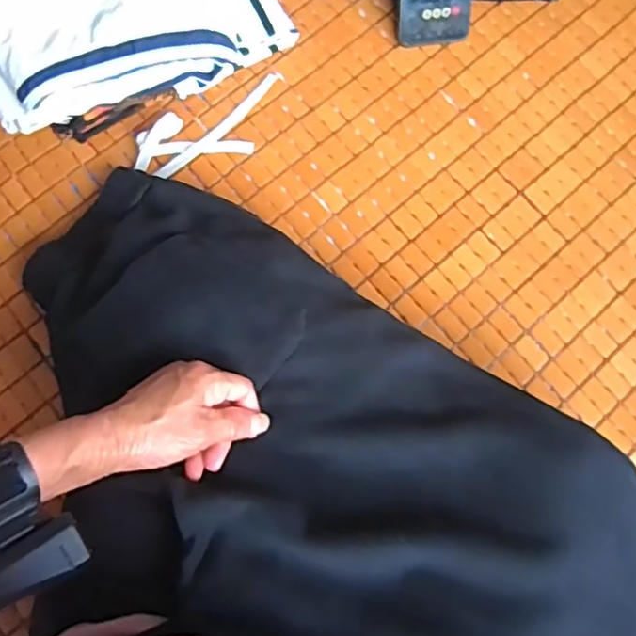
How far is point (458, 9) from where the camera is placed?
0.64 meters

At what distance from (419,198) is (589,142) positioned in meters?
0.20

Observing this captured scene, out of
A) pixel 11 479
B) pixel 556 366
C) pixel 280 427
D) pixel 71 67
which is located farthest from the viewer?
pixel 556 366

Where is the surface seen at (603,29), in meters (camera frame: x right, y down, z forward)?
(0.321, -0.326, 0.682)

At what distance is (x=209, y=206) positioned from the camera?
572 mm

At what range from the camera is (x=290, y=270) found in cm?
51.1

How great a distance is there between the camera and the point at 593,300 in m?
0.63

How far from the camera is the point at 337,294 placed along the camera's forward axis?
51.4 cm

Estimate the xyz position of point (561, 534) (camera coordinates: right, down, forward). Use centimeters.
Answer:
(15.8, 13.9, 42.6)

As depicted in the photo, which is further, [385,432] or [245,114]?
[245,114]

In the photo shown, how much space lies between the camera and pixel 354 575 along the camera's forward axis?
0.43m

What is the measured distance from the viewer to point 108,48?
537mm

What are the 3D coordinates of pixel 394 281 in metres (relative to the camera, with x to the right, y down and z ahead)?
(0.076, -0.038, 0.620)

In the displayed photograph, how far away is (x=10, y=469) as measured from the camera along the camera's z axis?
1.176 ft

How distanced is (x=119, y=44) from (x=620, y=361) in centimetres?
55.9

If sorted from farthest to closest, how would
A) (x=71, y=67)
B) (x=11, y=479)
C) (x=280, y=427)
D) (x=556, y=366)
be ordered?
(x=556, y=366), (x=71, y=67), (x=280, y=427), (x=11, y=479)

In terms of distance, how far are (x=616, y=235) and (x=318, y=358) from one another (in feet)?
1.18

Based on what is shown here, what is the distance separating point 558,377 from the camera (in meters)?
0.61

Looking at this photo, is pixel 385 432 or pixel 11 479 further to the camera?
pixel 385 432

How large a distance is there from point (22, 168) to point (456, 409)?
0.49m

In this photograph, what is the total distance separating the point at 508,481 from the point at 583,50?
1.640 ft

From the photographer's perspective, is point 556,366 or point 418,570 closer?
point 418,570

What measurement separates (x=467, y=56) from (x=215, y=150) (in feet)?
0.97
